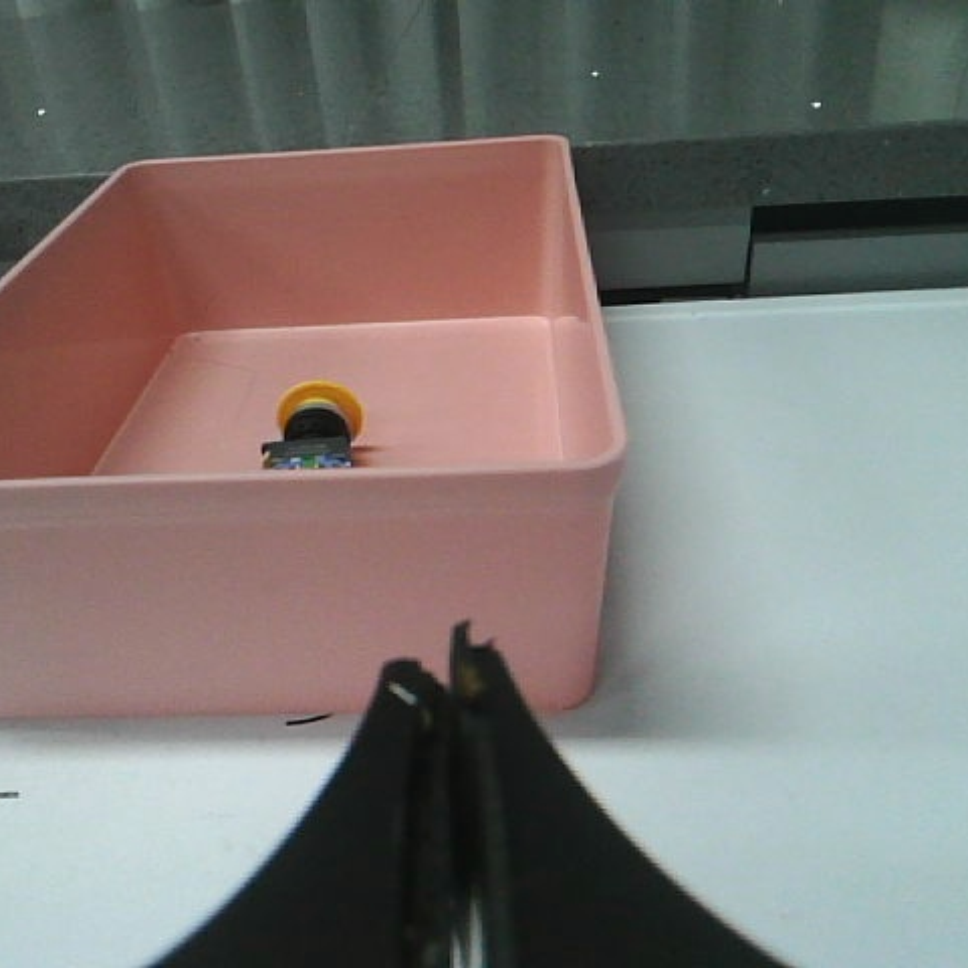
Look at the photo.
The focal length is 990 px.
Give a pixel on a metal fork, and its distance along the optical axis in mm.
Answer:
Not in view.
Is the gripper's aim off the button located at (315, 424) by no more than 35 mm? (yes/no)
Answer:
No.
